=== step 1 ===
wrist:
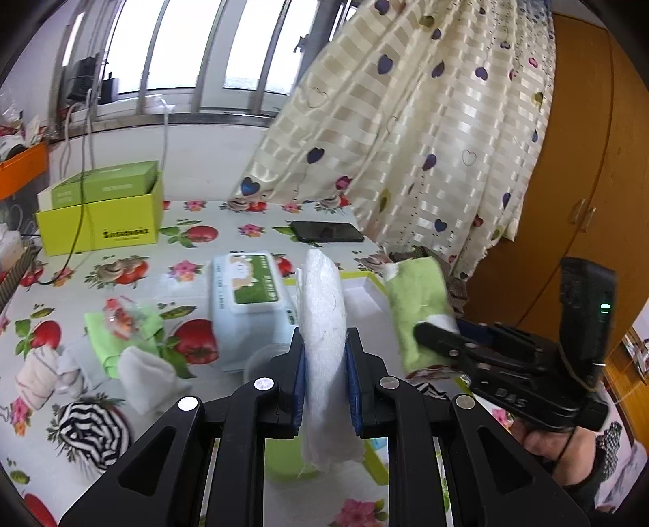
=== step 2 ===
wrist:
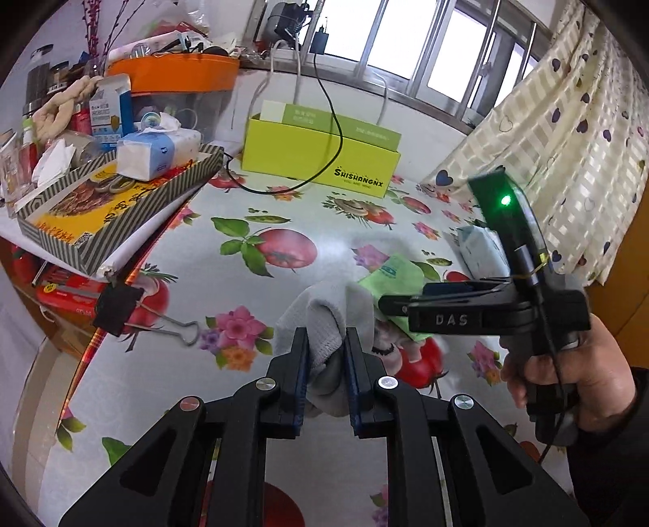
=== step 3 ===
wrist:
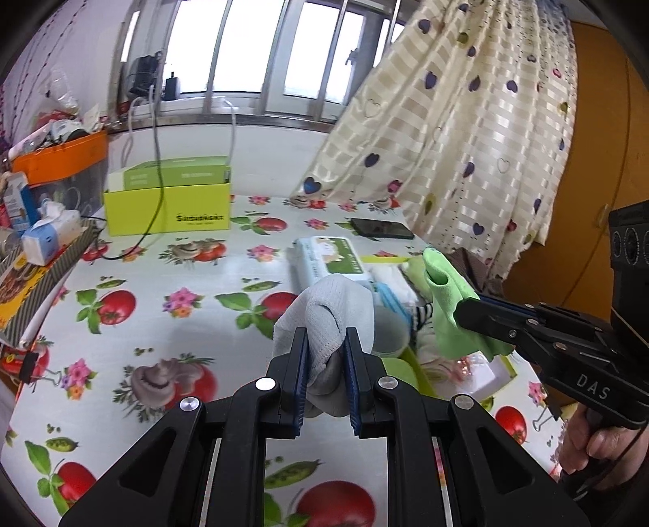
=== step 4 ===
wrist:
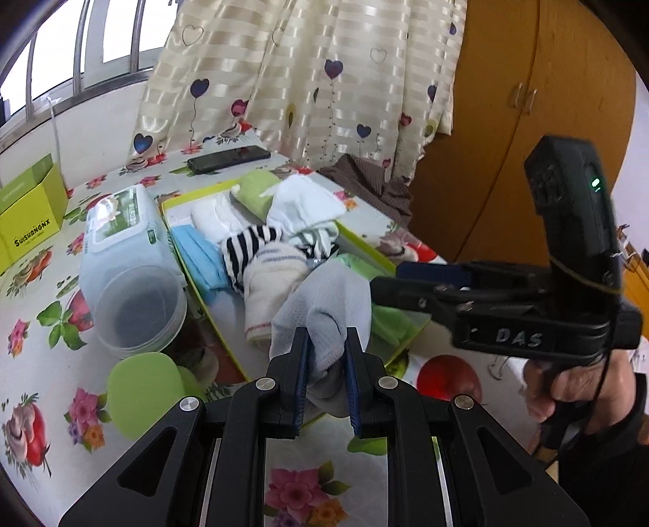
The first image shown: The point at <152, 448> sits 4.4 centimeters from the camera.
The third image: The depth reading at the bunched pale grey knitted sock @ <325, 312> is 11.3 centimeters.
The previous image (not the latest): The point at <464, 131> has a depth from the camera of 54.4 centimeters.
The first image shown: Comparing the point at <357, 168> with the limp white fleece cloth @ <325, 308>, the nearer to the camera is the limp white fleece cloth @ <325, 308>.
